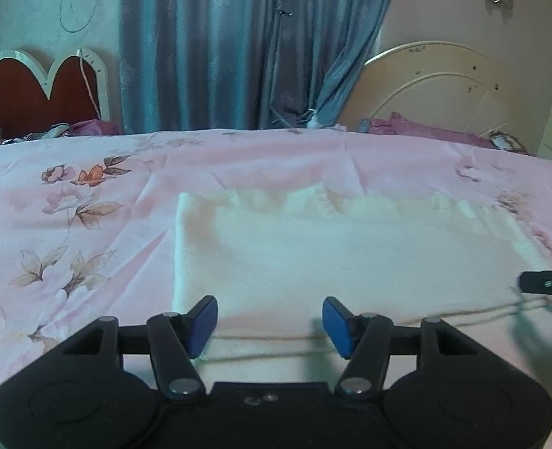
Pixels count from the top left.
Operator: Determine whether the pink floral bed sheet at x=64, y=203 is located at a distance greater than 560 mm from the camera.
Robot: no
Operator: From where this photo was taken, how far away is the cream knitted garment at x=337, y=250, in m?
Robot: Around 0.233 m.
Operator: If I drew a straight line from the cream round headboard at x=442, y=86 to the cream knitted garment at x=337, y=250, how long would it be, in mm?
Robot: 1765 mm
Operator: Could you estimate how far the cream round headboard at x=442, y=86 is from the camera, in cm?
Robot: Roughly 142.0 cm.
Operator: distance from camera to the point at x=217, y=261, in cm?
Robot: Roughly 21.1 cm from the viewpoint.
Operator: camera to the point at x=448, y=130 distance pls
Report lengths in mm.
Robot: I'd say 1572 mm.
